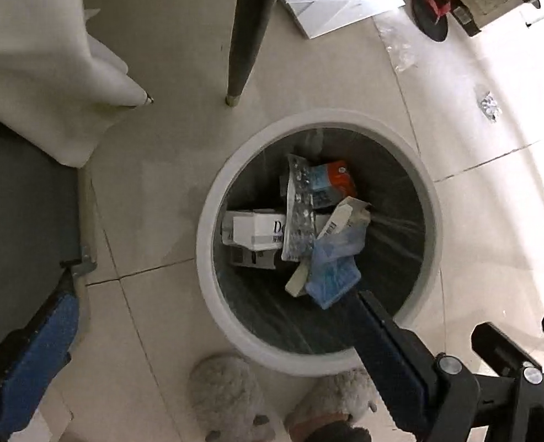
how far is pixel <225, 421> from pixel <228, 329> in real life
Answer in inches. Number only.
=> 12.6
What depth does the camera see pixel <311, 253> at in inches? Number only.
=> 14.8
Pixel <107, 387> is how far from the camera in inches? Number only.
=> 21.0
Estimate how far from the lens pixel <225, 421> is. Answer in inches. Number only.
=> 19.6
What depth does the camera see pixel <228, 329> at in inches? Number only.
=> 11.5
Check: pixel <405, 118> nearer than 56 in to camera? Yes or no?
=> yes
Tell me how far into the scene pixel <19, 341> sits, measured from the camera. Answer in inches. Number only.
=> 2.6
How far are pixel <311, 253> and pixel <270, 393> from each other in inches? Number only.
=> 14.1
